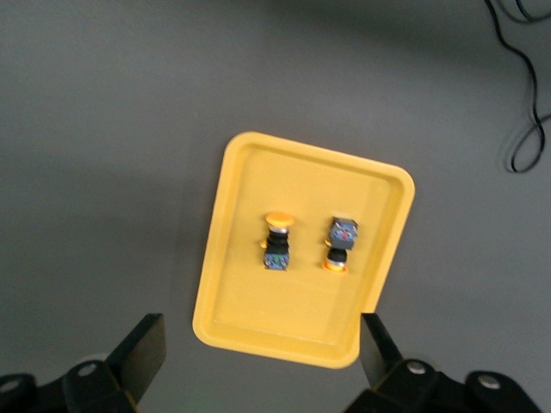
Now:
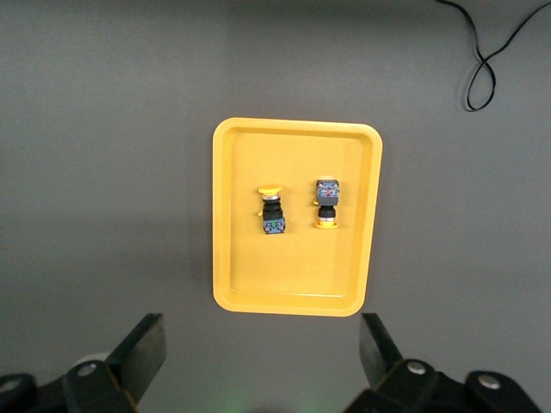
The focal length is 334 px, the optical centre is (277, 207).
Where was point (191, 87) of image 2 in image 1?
[209, 85]
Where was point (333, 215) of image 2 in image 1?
[344, 259]
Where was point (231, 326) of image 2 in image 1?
[205, 359]
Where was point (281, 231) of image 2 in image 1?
[284, 267]
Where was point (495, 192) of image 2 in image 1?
[517, 261]
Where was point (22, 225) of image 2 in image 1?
out of view
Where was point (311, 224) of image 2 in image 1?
[316, 264]
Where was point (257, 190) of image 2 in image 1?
[265, 217]
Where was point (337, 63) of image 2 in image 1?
[382, 92]
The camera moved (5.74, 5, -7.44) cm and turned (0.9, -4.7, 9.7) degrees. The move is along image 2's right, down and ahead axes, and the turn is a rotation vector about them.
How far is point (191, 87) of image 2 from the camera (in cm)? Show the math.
Match in image 1: (209, 85)
Lens distortion: small
With the camera's turn undone = (209, 85) rotated by (-0.9, 4.7, -9.7) degrees = (219, 103)
Parallax in x = 219 − 191 = 28 px
Pixels from centre = 219 − 277 = -58 px
Depth = (focal length × move right − pixels from centre × move ahead) / parallax = (334 × 5.74 − (-58) × (-7.44)) / 28 = (1917.16 − 431.52) / 28 = 1485.64 / 28 = 53.1 cm
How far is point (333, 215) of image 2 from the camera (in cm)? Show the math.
Match in image 1: (344, 259)
Lens distortion: small
With the camera's turn undone = (344, 259) rotated by (-0.9, 4.7, -9.7) degrees = (382, 251)
Parallax in x = 382 − 333 = 49 px
Pixels from centre = 382 − 277 = 105 px
Depth = (focal length × move right − pixels from centre × move ahead) / parallax = (334 × 5.74 − 105 × (-7.44)) / 49 = (1917.16 − (-781.2)) / 49 = 2698.36 / 49 = 55.1 cm
